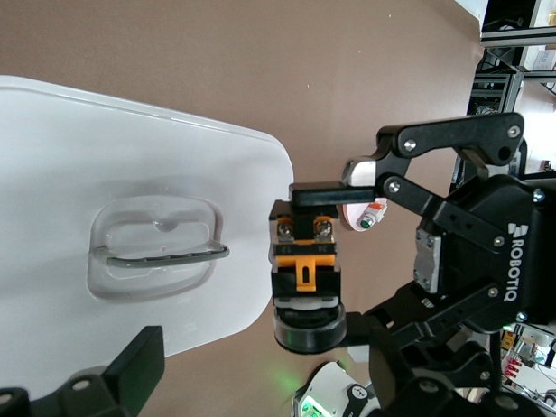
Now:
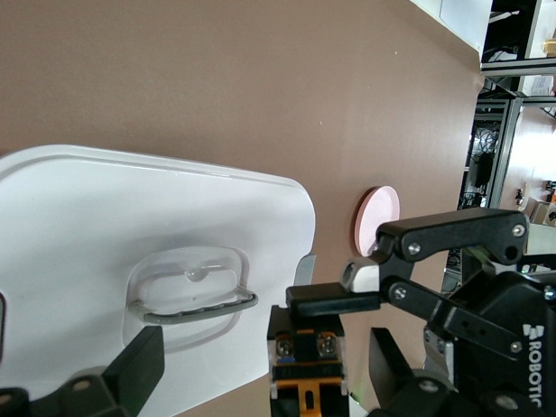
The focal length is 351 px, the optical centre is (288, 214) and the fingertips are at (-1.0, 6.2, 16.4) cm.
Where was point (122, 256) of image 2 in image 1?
[84, 199]
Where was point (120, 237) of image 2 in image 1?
[81, 179]
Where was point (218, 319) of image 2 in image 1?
[191, 271]
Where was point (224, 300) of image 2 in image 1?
[194, 250]
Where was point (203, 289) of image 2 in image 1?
[173, 239]
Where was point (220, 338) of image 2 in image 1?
[193, 290]
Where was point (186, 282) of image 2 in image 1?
[154, 231]
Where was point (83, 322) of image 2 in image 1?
[43, 263]
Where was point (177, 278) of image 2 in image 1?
[144, 226]
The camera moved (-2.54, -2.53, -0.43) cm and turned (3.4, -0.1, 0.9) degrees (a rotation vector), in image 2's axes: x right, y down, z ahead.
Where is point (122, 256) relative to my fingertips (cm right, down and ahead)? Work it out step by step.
In image 1: (84, 199)
Lens distortion: small
With the camera's turn undone = (84, 199) rotated by (-3.4, 0.1, -0.9) degrees = (85, 223)
Shift in x = 85 - 122 = -37 px
Pixels from centre = 85 - 288 = -203 px
Depth = (focal length × move right - pixels from centre × move ahead) / shift = (351 × (-2.54) - (-203) × (-0.43)) / (-37) = (-891.54 - 87.29) / (-37) = -978.83 / (-37) = 26.5 cm
Right of the camera = (x - centre x) × depth / focal length = (122 - 288) × 26.5 / 351 = -12.5 cm
Down from the camera = (y - centre y) × depth / focal length = (256 - 214) × 26.5 / 351 = 3.2 cm
Offset = (right, down, depth) - fingertips = (-12.5, 3.2, 26.5) - (-1.0, 6.2, 16.4) = (-11.5, -3.0, 10.1) cm
Would the fingertips close on that exact spot? no
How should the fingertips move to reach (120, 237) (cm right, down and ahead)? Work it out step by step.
In image 1: (81, 179)
Lens distortion: small
With the camera's turn undone = (81, 179) rotated by (-3.4, 0.1, -0.9) degrees = (82, 203)
Shift in x = 82 - 120 = -38 px
Pixels from centre = 82 - 288 = -206 px
Depth = (focal length × move right - pixels from centre × move ahead) / shift = (351 × (-2.54) - (-206) × (-0.43)) / (-38) = (-891.54 - 88.58) / (-38) = -980.12 / (-38) = 25.8 cm
Right of the camera = (x - centre x) × depth / focal length = (120 - 288) × 25.8 / 351 = -12.3 cm
Down from the camera = (y - centre y) × depth / focal length = (237 - 214) × 25.8 / 351 = 1.7 cm
Offset = (right, down, depth) - fingertips = (-12.3, 1.7, 25.8) - (-1.0, 6.2, 16.4) = (-11.3, -4.5, 9.4) cm
Would the fingertips close on that exact spot? no
